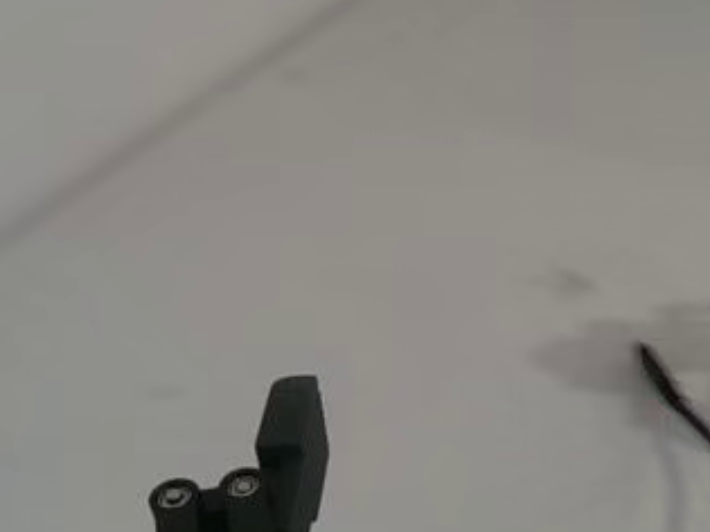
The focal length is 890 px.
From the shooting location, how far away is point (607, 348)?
0.358 metres

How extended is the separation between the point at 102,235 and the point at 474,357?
234 millimetres

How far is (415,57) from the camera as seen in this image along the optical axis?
1.966ft

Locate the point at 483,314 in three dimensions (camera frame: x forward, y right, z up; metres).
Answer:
(0.391, 0.057, -0.021)

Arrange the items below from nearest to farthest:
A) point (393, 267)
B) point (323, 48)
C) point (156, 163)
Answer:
point (393, 267) → point (156, 163) → point (323, 48)

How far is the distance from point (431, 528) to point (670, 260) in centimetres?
17.3

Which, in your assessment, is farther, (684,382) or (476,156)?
(476,156)

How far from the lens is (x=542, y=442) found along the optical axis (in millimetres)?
328

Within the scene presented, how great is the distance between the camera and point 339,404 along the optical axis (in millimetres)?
368

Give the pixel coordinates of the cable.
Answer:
(675, 411)

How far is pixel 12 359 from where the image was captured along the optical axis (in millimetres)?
439

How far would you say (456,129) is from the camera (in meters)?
0.519

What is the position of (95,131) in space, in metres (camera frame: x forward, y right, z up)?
(0.560, -0.149, 0.077)

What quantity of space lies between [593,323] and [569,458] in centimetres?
7.5

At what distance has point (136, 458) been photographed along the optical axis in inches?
14.57

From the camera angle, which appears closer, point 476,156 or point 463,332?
point 463,332

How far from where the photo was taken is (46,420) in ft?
1.311

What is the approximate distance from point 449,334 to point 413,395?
3.7cm
